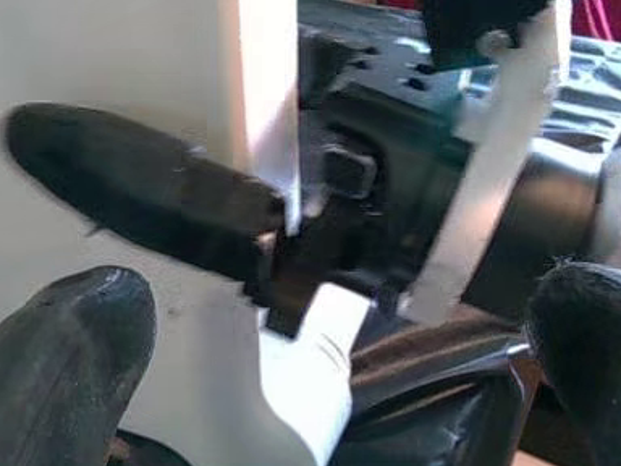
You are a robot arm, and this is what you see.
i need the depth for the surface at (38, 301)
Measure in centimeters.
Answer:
8.3 centimeters.
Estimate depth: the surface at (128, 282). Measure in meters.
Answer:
0.094 meters.
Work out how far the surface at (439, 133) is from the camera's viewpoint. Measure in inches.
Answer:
6.1 inches.
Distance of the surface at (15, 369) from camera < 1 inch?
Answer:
No.
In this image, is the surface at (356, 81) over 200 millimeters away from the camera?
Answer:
No.
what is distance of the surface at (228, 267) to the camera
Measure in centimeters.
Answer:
15.4 centimeters.
